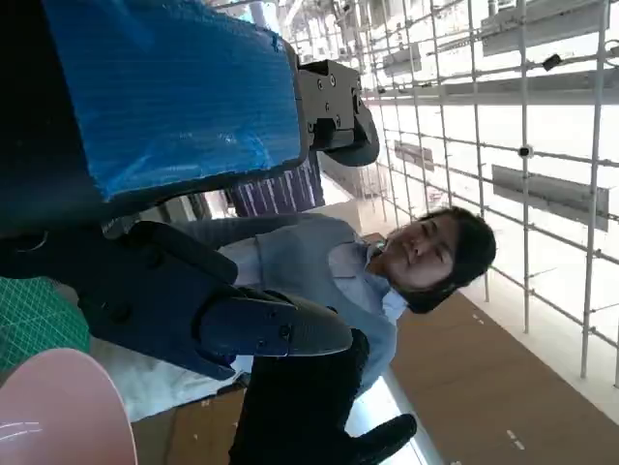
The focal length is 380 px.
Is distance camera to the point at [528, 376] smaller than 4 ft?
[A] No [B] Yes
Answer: A
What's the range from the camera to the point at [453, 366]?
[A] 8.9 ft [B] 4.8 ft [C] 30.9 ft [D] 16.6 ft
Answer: A
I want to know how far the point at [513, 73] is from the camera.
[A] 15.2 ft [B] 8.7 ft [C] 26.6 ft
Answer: B
